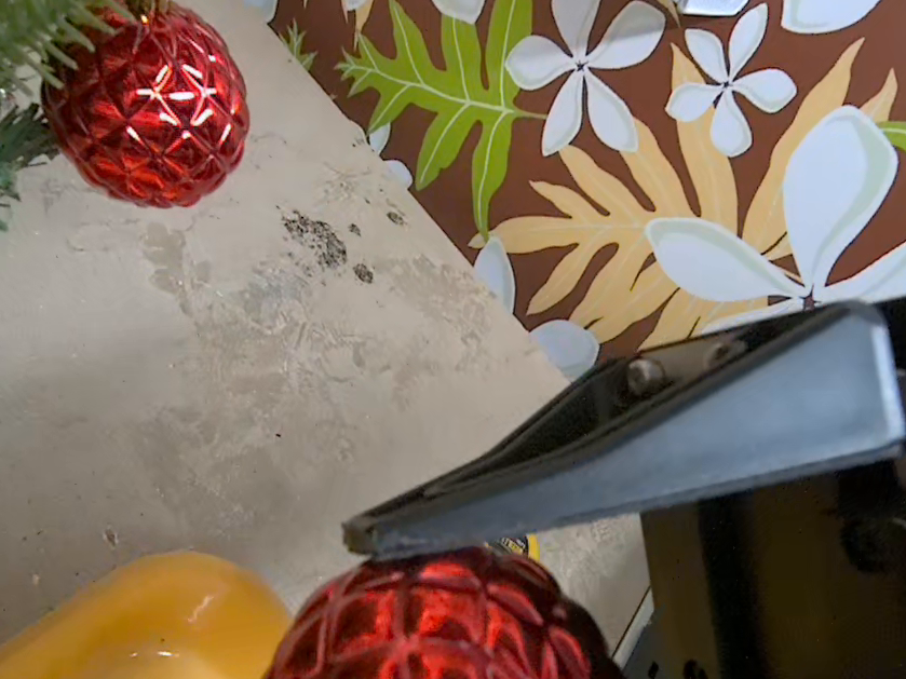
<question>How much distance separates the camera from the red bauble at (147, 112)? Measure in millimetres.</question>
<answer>196</answer>
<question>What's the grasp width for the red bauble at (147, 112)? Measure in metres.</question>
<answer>0.053</answer>
